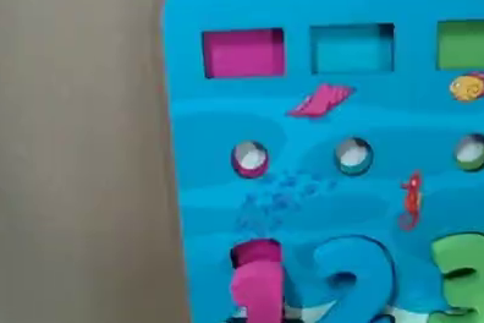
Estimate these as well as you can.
> Trimming a strip off just one side edge, which side, right or left, would you crop to cut out the printed pink fish but keep the pink square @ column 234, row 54?
right
> If this photo were cropped to just its left half, would most of the printed pink fish survive the crop?
no
